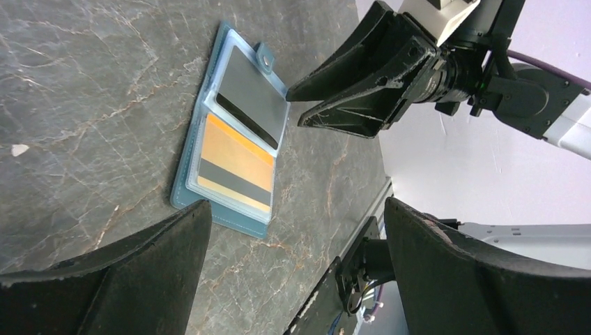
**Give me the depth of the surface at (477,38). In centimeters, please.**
29.2

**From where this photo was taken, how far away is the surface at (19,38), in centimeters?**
13.2

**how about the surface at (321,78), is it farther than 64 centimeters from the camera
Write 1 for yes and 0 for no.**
0

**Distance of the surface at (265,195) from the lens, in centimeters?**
26.4

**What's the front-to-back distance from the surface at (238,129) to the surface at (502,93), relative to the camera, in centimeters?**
5.3

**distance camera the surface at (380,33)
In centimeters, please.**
27.9

